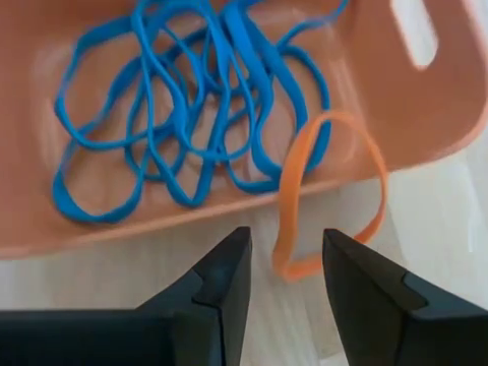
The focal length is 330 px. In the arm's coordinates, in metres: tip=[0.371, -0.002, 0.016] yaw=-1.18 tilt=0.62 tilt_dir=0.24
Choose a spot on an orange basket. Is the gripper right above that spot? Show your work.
Orange basket: pixel (8, 37)
Going straight down, the gripper lands at: (279, 245)
Error right in the image ≈ -0.103 m
Error up in the image ≈ 0.073 m
Image right, in the arm's axes = (cos(yaw), sin(yaw)) = (cos(-1.18), sin(-1.18)) = (0.381, -0.925)
Image up, in the arm's axes = (-sin(yaw), cos(yaw)) = (0.925, 0.381)
Move = error right × image right + error up × image up = -0.103 × (0.381, -0.925) + 0.073 × (0.925, 0.381) = (0.028, 0.123) m
Goal = tip + move = (0.371, -0.002) + (0.028, 0.123) = (0.399, 0.121) m
Length of the move = √(0.028² + 0.123²) = 0.126 m
Lined up (within 0.02 m)? 0.126 ≥ 0.02, so no
